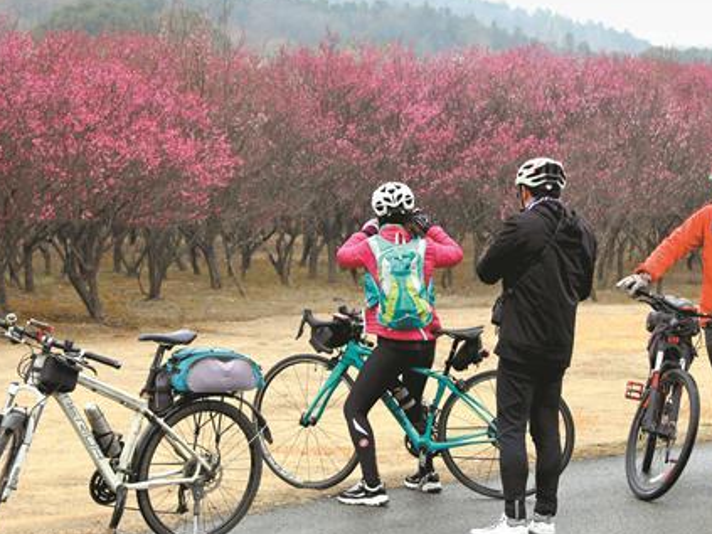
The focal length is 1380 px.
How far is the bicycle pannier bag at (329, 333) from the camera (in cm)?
863.3
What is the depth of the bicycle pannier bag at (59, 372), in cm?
693.0
